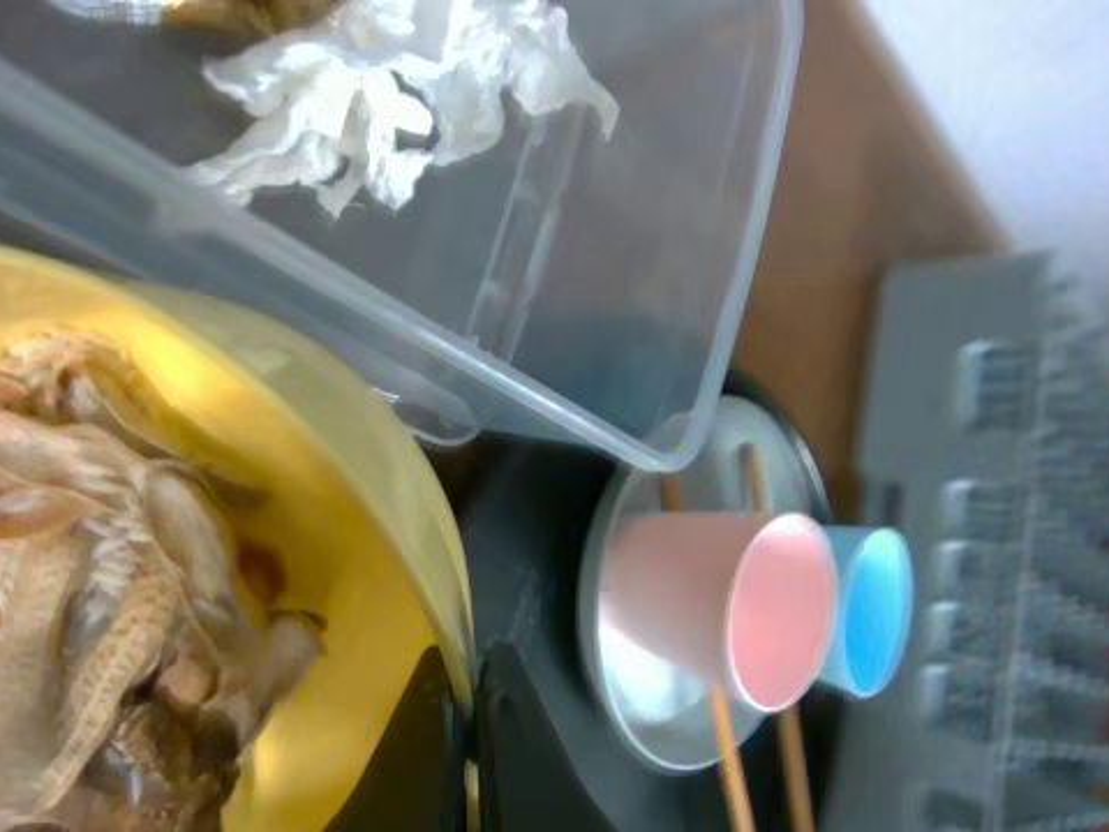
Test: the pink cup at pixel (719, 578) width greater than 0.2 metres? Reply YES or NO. NO
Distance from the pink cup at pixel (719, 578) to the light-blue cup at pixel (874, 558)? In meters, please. roughly 0.125 metres
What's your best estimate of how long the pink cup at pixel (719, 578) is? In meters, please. Probably 0.098 metres.
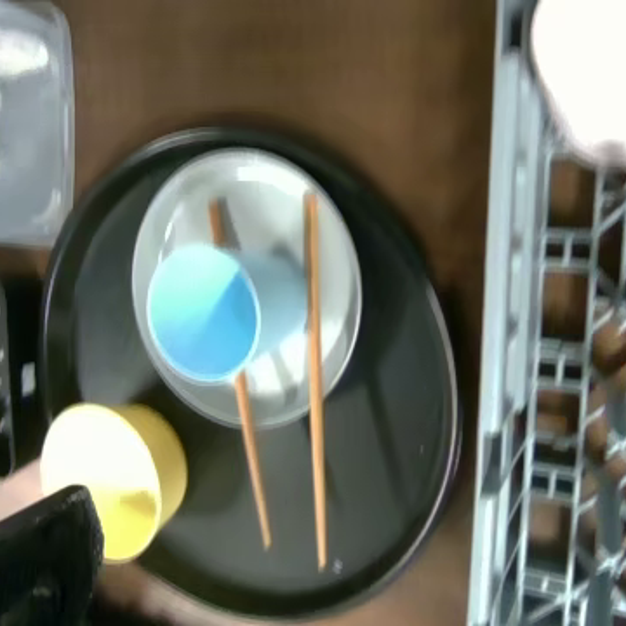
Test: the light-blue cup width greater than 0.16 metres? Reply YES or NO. NO
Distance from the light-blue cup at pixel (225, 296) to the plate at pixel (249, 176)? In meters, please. roughly 0.105 metres
